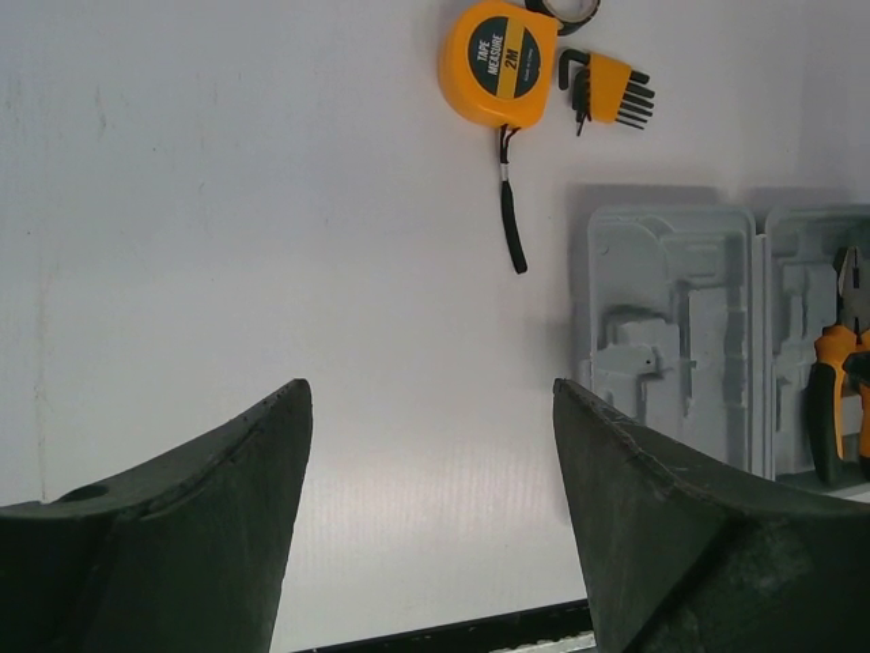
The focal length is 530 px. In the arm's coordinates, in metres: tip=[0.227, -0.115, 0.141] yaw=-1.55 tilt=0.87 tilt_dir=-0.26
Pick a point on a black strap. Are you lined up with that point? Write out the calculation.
Black strap: pixel (509, 216)
Spot straight below the gripper: (356, 353)
Error right in the picture ≈ 0.084 m
Error up in the picture ≈ 0.071 m
Picture right, in the arm's axes = (cos(yaw), sin(yaw)) = (cos(-1.55), sin(-1.55)) = (0.021, -1.000)
Picture up, in the arm's axes = (-sin(yaw), cos(yaw)) = (1.000, 0.021)
Move = error right · picture right + error up · picture up = 0.084 · (0.021, -1.000) + 0.071 · (1.000, 0.021) = (0.073, -0.083) m
Goal = tip + move = (0.227, -0.115) + (0.073, -0.083) = (0.300, -0.198) m
Distance to move = √(0.073² + (-0.083)²) = 0.111 m
Lined up (within 0.02 m)? 0.111 ≥ 0.02, so no
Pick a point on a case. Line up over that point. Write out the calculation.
Case: pixel (708, 302)
Spot straight below the gripper: (356, 353)
Error right in the picture ≈ 0.214 m
Error up in the picture ≈ 0.025 m
Picture right, in the arm's axes = (cos(yaw), sin(yaw)) = (cos(-1.55), sin(-1.55)) = (0.021, -1.000)
Picture up, in the arm's axes = (-sin(yaw), cos(yaw)) = (1.000, 0.021)
Move = error right · picture right + error up · picture up = 0.214 · (0.021, -1.000) + 0.025 · (1.000, 0.021) = (0.029, -0.213) m
Goal = tip + move = (0.227, -0.115) + (0.029, -0.213) = (0.256, -0.328) m
Distance to move = √(0.029² + (-0.213)²) = 0.215 m
Lined up before the move (within 0.02 m)? 0.215 ≥ 0.02, so no
